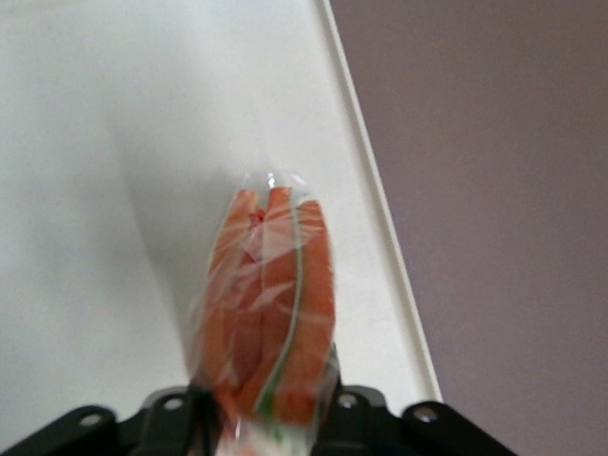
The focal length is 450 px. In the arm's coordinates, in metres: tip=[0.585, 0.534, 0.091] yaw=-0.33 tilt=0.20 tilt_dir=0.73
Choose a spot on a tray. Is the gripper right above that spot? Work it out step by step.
Tray: pixel (65, 161)
Going straight down, the gripper lands at: (275, 362)
Error right in the image ≈ -0.110 m
Error up in the image ≈ 0.086 m
Image right, in the arm's axes = (cos(yaw), sin(yaw)) = (cos(-0.33), sin(-0.33)) = (0.946, -0.324)
Image up, in the arm's axes = (-sin(yaw), cos(yaw)) = (0.324, 0.946)
Move = error right × image right + error up × image up = -0.110 × (0.946, -0.324) + 0.086 × (0.324, 0.946) = (-0.076, 0.117) m
New position = tip + move = (0.585, 0.534) + (-0.076, 0.117) = (0.509, 0.651) m
Length of the move = √((-0.076)² + 0.117²) = 0.140 m
Lined up (within 0.02 m)? 0.140 ≥ 0.02, so no
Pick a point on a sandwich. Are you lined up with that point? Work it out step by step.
Sandwich: pixel (271, 301)
Going straight down, the gripper lands at: (275, 362)
Error right in the image ≈ -0.001 m
Error up in the image ≈ 0.025 m
Image right, in the arm's axes = (cos(yaw), sin(yaw)) = (cos(-0.33), sin(-0.33)) = (0.946, -0.324)
Image up, in the arm's axes = (-sin(yaw), cos(yaw)) = (0.324, 0.946)
Move = error right × image right + error up × image up = -0.001 × (0.946, -0.324) + 0.025 × (0.324, 0.946) = (0.007, 0.024) m
New position = tip + move = (0.585, 0.534) + (0.007, 0.024) = (0.592, 0.558) m
Length of the move = √(0.007² + 0.024²) = 0.025 m
Lined up (within 0.02 m)? 0.025 ≥ 0.02, so no
